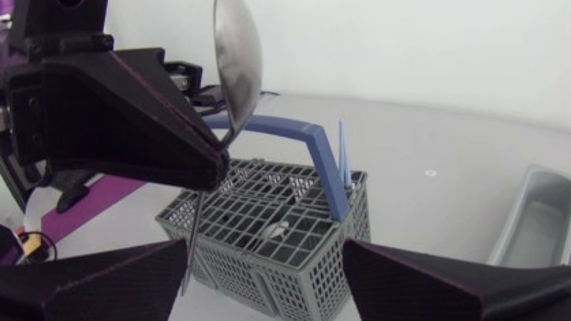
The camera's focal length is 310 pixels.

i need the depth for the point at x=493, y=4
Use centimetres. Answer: 47.6
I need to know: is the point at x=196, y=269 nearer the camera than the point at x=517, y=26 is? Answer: yes
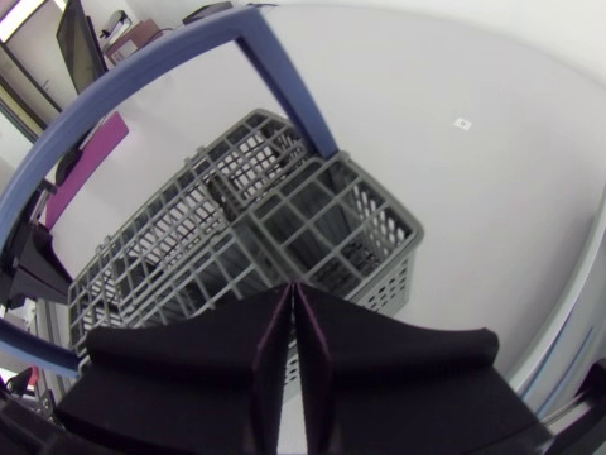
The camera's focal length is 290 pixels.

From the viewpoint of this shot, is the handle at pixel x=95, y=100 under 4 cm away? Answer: no
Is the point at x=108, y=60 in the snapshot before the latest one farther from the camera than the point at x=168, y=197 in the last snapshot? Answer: no
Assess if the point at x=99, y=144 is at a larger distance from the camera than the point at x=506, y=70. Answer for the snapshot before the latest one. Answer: no
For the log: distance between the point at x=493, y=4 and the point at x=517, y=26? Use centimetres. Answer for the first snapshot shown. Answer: 6.6
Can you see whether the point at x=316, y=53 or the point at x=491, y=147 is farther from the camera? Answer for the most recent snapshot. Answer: point at x=316, y=53
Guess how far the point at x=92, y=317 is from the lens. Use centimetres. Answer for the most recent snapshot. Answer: 14.0
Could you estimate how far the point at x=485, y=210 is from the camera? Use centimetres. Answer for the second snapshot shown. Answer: 22.2
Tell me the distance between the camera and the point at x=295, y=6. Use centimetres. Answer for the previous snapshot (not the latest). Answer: 85.8
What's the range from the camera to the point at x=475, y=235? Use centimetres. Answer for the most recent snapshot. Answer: 21.6
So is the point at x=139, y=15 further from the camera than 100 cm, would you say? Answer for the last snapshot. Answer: yes
